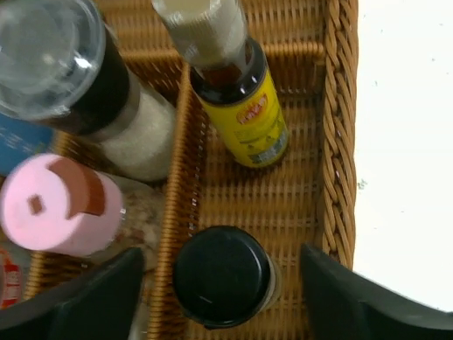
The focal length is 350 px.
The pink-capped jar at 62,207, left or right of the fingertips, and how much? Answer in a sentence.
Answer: The horizontal offset in the image from the tool tip to the pink-capped jar at 62,207 is 73 mm to the left.
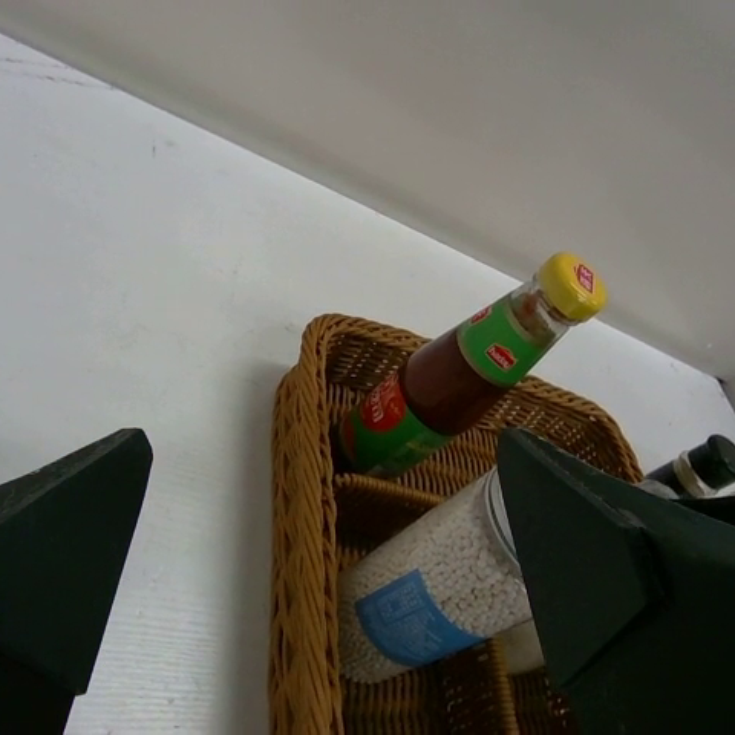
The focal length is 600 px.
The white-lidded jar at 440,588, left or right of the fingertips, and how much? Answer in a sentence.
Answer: The horizontal offset in the image from the tool tip to the white-lidded jar at 440,588 is 46 mm to the right.
